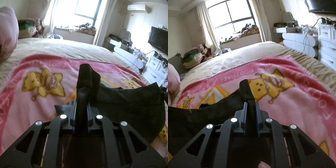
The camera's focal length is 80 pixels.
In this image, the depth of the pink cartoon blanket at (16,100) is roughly 20.3 cm.
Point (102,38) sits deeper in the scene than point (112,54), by 119.0 cm.
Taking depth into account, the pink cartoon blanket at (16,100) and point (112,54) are 132.8 cm apart.
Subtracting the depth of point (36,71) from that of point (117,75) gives 19.3 cm.
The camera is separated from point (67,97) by 28.9 cm.
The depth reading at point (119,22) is 204.6 cm.
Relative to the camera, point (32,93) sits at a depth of 25.3 cm.
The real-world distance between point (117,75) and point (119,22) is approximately 283.7 cm.
